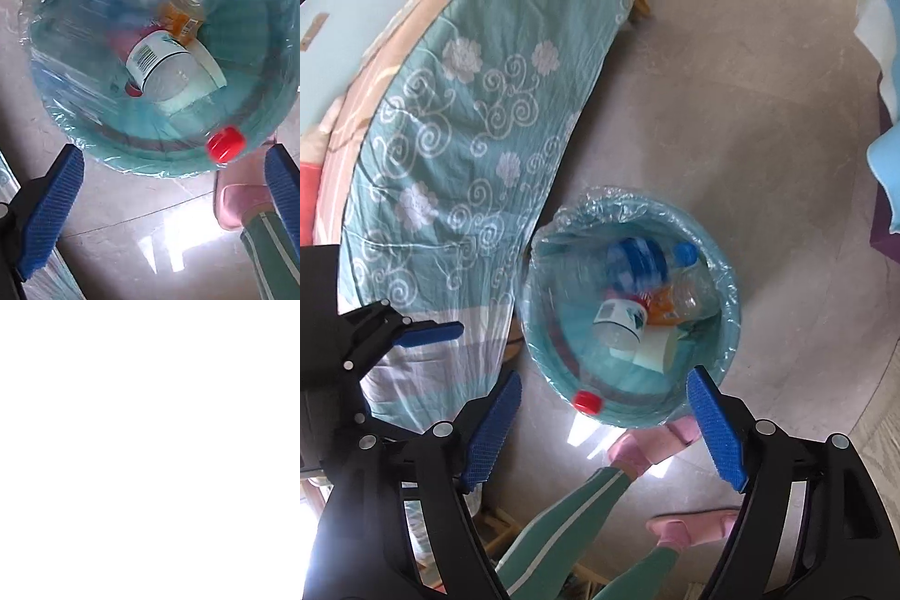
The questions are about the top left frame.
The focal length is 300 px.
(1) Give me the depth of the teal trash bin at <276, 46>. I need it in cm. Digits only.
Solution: 26.5
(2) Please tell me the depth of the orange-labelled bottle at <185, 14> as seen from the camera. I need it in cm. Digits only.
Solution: 31.9
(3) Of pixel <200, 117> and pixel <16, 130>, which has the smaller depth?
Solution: pixel <200, 117>
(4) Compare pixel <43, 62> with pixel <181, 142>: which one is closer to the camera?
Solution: pixel <43, 62>
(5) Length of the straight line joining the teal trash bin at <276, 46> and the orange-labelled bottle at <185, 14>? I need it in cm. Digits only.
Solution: 11.5
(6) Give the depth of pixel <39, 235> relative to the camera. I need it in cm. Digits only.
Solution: 8.1
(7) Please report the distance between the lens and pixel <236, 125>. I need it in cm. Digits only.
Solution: 29.3
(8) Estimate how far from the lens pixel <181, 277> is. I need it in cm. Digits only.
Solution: 67.2
